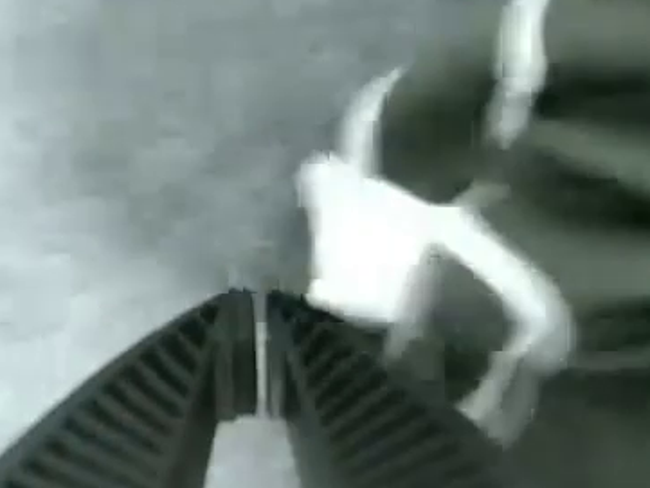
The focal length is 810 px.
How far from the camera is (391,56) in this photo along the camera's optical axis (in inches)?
4.77

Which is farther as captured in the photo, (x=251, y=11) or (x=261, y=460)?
(x=261, y=460)

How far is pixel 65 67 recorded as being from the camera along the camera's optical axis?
12.2 cm

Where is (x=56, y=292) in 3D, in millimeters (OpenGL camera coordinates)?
(-44, -8, -133)

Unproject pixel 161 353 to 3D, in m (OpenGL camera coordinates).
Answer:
(-0.022, -0.015, -0.112)

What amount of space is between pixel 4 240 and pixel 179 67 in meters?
0.04

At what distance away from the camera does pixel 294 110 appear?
0.12 meters

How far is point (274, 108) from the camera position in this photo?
0.406ft

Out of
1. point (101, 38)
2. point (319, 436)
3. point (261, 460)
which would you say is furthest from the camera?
point (261, 460)

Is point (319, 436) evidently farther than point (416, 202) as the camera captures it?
No

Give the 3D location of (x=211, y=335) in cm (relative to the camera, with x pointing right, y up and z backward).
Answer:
(-1.6, -1.3, -11.8)

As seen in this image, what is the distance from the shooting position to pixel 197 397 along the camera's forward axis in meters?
0.11

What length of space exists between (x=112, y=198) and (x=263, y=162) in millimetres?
25

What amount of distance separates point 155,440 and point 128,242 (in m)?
0.04

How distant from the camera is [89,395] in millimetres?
102

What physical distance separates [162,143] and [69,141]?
0.01 meters

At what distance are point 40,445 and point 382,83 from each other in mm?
69

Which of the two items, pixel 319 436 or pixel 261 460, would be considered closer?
pixel 319 436

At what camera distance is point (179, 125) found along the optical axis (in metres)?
0.12

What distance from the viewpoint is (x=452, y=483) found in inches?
3.53

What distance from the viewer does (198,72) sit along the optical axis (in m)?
0.12

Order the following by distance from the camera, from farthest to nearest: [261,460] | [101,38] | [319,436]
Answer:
[261,460]
[101,38]
[319,436]
